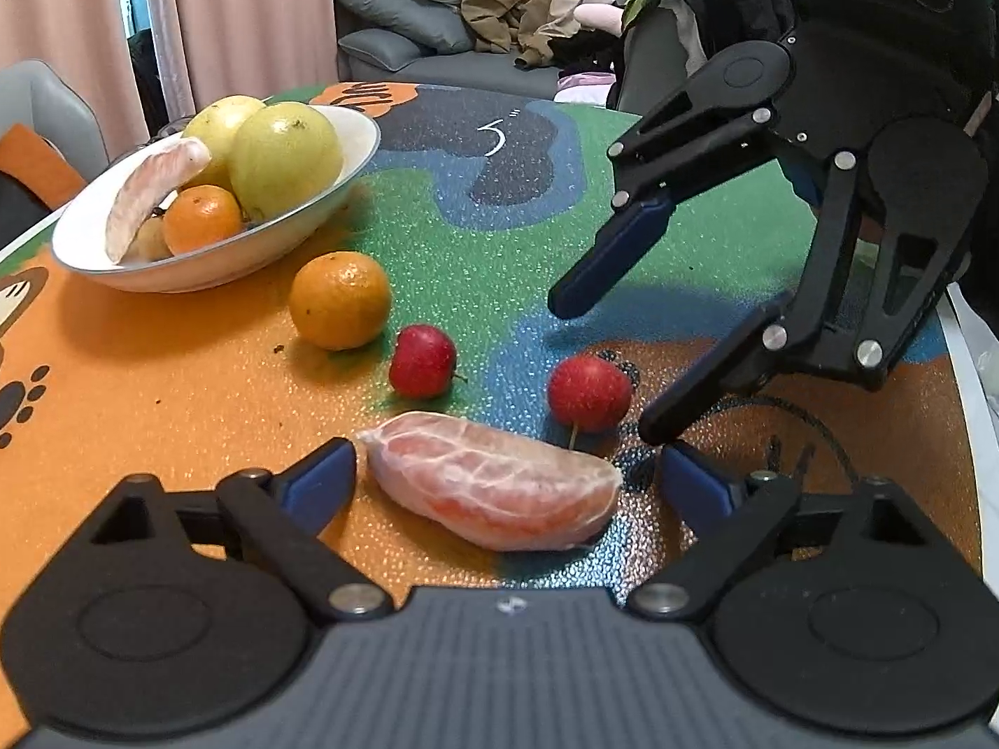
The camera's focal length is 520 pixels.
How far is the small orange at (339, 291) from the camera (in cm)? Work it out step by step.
Physical span ≈ 3.6 cm
Edges: (339, 252), (339, 350)
Span in the image = 350 - 252 = 98 px
Depth = focal length * physical span / span in the image = 520 * 3.6 / 98 = 19.1 cm
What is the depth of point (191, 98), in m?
1.296
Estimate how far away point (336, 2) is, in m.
1.763
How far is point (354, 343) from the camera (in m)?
0.182
